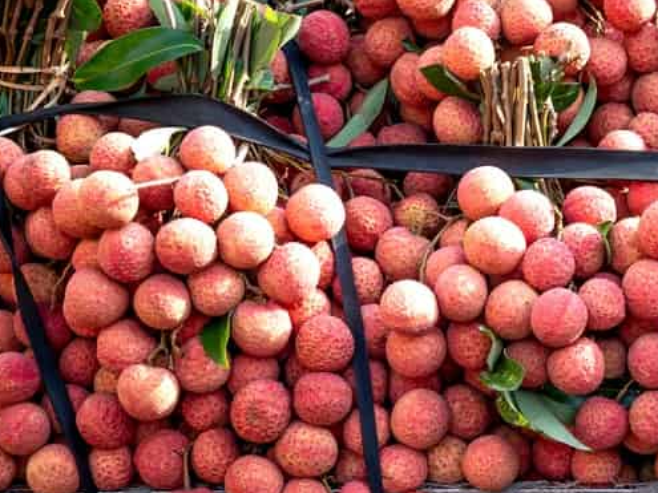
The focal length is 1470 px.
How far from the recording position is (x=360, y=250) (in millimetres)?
1791

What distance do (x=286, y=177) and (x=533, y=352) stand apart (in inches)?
15.5

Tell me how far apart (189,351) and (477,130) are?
0.46m

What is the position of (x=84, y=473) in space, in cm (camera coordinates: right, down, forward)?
(-27, 25, 169)

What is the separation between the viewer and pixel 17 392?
5.69ft

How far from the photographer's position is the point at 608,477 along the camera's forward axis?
1640mm

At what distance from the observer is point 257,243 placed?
5.33 ft

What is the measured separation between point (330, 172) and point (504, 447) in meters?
0.40

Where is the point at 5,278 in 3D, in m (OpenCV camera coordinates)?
(-0.38, 0.04, 1.81)

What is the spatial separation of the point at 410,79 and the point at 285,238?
0.31m

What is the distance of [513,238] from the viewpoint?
64.6 inches

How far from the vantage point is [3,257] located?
1.78 meters

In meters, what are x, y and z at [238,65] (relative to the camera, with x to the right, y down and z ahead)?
(-0.11, -0.22, 1.82)

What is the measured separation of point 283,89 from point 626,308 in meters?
0.54

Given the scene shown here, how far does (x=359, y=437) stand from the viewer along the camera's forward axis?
167cm

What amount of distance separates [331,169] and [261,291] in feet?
0.74

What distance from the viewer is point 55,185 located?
1719mm

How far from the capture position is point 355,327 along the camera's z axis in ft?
5.46
